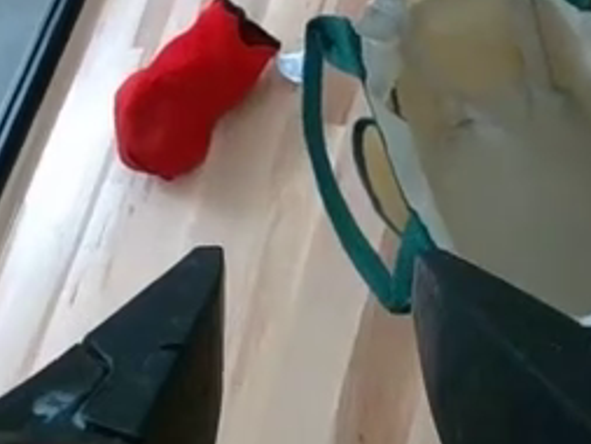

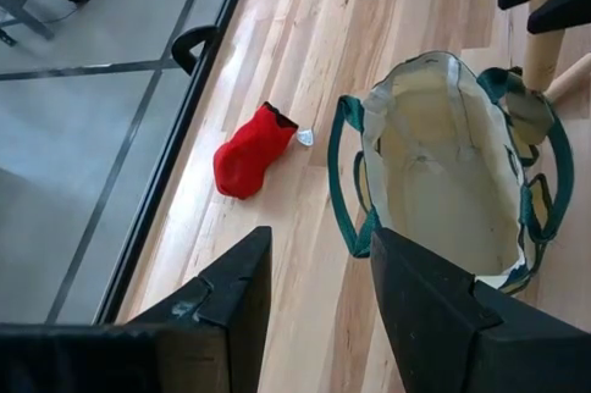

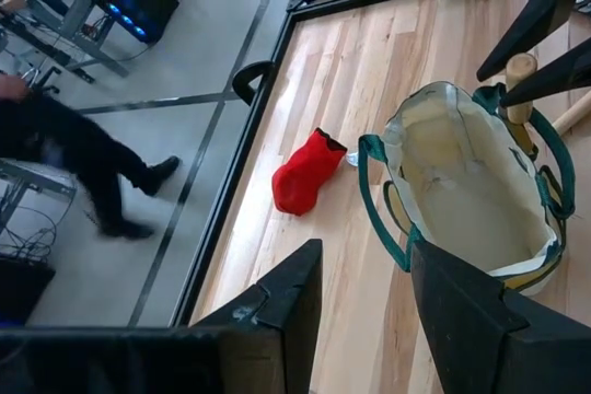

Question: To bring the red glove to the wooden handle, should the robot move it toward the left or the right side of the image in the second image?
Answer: Right.

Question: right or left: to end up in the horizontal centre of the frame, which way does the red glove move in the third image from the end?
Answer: Right.

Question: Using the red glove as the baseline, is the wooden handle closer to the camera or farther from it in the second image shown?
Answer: Closer.

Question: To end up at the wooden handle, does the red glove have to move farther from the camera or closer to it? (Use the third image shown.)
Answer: Closer.

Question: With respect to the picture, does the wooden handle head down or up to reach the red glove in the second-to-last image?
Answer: Down.

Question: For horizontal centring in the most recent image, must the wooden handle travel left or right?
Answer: Left.

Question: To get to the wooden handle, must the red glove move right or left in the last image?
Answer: Right.

